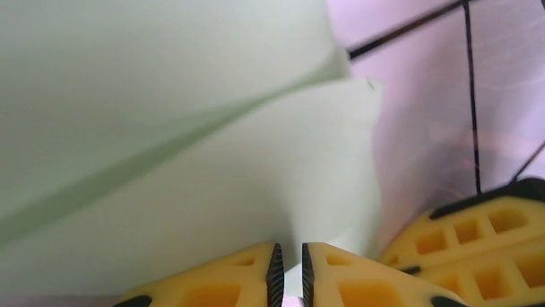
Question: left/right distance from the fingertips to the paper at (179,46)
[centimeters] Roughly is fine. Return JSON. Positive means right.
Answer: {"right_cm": -2}

